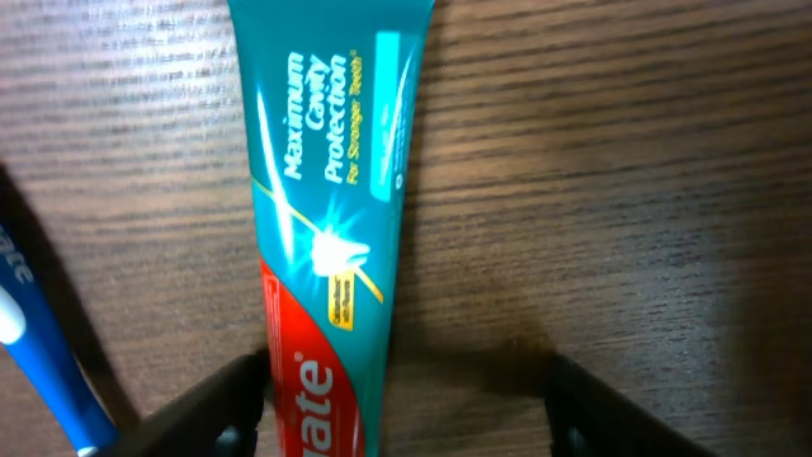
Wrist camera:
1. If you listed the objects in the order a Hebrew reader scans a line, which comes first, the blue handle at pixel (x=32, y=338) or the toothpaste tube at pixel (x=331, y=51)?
The toothpaste tube
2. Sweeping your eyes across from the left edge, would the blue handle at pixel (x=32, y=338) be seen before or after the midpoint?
Before
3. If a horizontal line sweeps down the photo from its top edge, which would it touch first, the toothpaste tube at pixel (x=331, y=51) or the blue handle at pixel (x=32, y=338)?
The toothpaste tube
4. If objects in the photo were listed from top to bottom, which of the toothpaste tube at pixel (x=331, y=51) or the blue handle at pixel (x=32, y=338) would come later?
The blue handle
